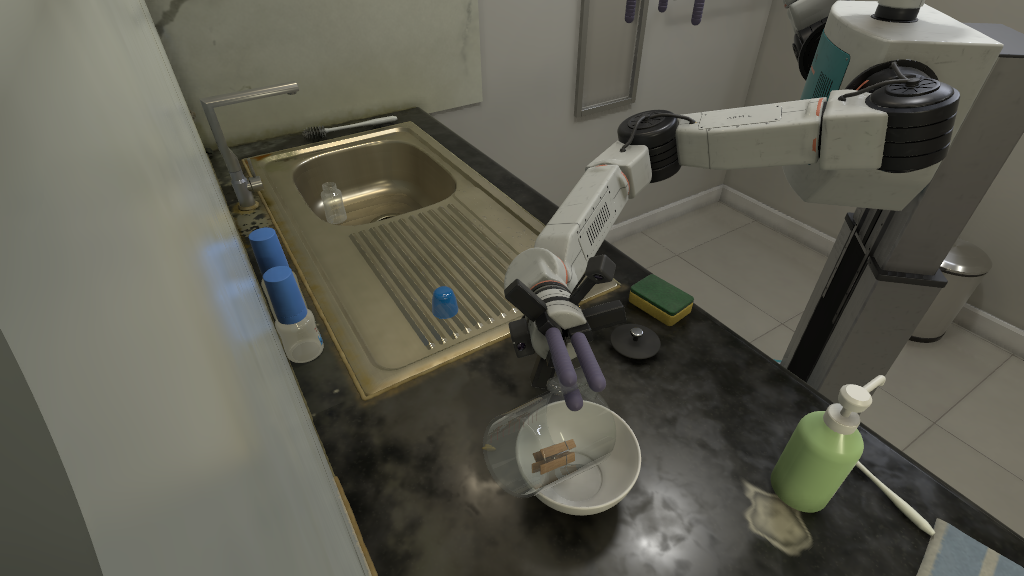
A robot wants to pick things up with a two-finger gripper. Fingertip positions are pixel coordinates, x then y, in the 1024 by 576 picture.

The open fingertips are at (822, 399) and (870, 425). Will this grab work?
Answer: Yes

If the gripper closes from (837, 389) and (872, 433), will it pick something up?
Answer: Yes

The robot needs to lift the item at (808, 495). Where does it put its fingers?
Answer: [[815, 399], [876, 419]]

